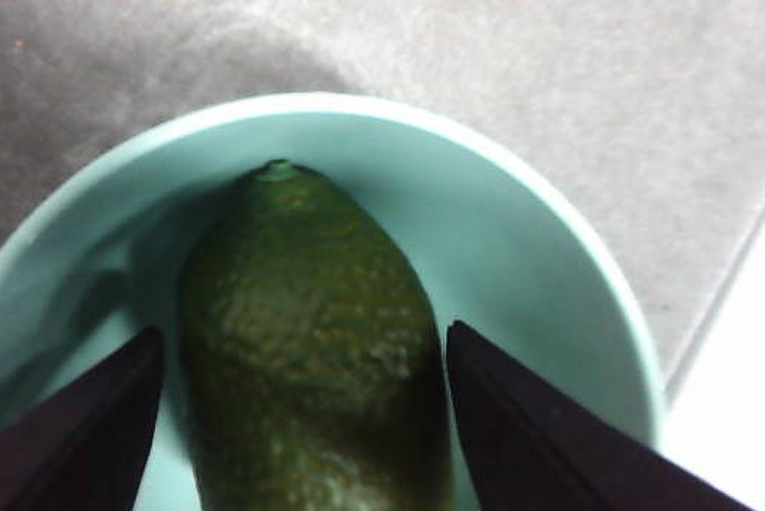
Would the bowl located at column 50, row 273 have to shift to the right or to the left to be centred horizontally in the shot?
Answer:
right
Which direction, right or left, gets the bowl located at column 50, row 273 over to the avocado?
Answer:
right
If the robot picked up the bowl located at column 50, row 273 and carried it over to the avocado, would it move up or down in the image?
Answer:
down
